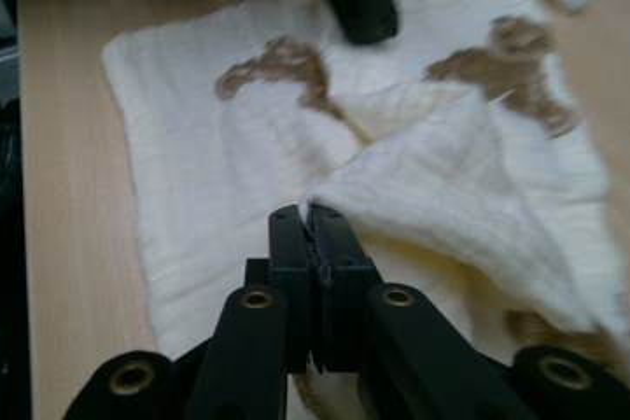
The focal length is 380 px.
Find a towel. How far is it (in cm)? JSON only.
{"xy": [244, 144], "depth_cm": 17.9}
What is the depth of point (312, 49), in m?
0.203
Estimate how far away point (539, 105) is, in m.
0.174
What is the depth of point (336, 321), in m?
0.075
